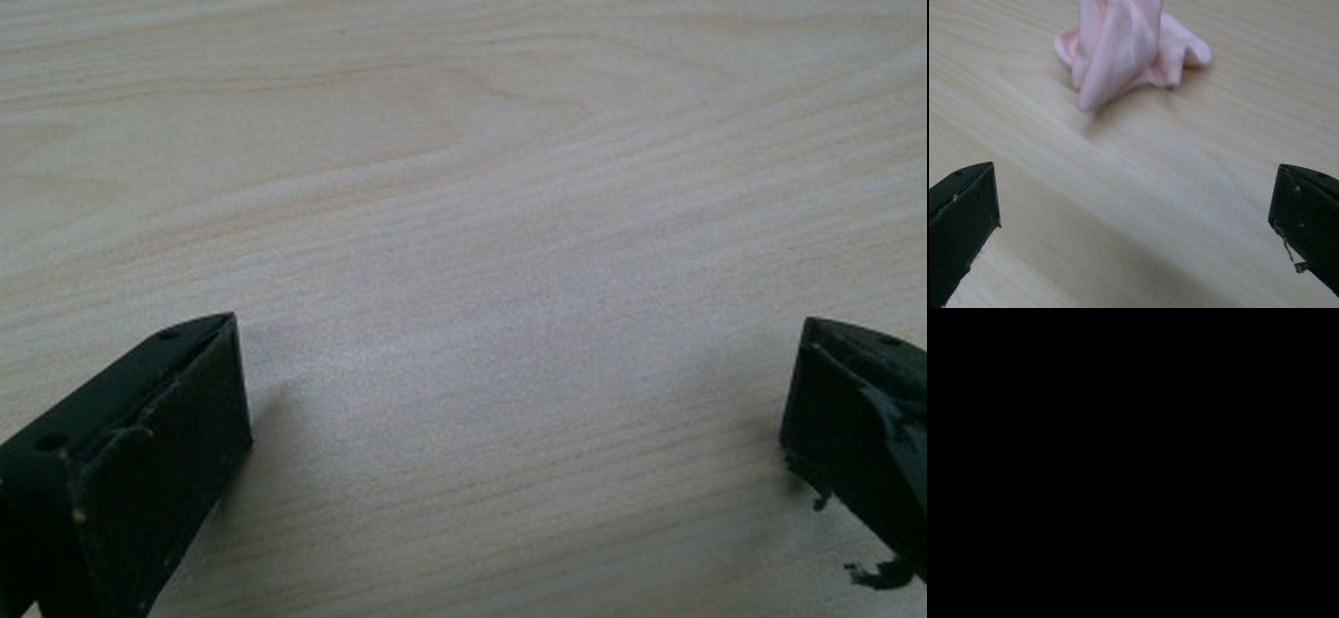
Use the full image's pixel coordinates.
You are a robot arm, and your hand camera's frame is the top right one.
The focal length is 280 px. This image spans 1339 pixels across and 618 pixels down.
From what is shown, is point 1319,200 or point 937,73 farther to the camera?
point 937,73

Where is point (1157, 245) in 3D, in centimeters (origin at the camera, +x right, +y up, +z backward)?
(1.2, -4.9, -15.0)

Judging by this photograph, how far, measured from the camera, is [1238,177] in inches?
6.67

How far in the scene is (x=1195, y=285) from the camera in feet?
0.47

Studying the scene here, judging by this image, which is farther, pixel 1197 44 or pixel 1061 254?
pixel 1197 44

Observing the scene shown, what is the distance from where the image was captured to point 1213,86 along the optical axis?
198 millimetres

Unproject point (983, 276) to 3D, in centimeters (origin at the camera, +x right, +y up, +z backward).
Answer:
(-7.9, -6.4, -13.9)

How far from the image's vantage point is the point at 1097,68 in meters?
0.17

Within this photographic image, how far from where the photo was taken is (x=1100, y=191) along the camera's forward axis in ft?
0.53

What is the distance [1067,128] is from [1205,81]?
3.97 inches

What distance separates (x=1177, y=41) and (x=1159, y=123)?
0.227ft

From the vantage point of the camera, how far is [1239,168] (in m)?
0.17

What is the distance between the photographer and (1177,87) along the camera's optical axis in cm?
19.7

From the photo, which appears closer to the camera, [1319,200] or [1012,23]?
[1319,200]

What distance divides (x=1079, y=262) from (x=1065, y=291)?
0.051 ft

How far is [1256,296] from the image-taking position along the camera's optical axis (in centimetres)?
14.2

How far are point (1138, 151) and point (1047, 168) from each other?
0.06 metres
